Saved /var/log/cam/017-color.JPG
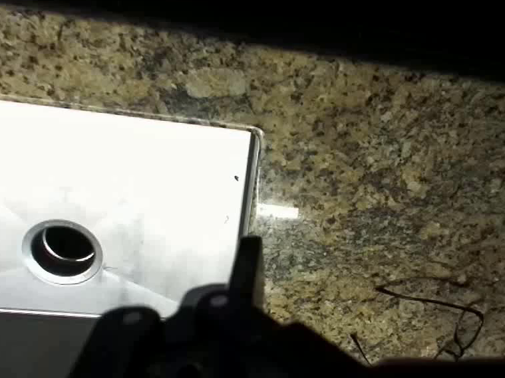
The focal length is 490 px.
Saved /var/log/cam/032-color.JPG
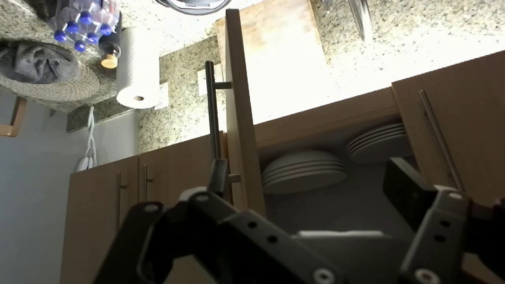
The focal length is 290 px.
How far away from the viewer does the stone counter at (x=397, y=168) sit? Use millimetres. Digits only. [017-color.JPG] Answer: 550
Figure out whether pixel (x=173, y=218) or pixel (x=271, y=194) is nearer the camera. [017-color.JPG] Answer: pixel (x=271, y=194)
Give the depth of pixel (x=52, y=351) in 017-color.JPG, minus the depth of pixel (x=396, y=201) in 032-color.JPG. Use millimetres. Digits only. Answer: 544
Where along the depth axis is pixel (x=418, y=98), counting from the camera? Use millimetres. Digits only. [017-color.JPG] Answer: 517
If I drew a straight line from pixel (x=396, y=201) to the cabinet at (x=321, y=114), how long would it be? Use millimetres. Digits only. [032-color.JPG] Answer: 527
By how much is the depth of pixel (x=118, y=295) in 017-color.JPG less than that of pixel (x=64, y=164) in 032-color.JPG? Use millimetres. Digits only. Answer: 718
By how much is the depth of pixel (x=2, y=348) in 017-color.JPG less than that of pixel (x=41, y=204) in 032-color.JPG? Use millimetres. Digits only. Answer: 755
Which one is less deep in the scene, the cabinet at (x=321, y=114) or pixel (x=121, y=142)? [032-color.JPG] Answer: cabinet at (x=321, y=114)
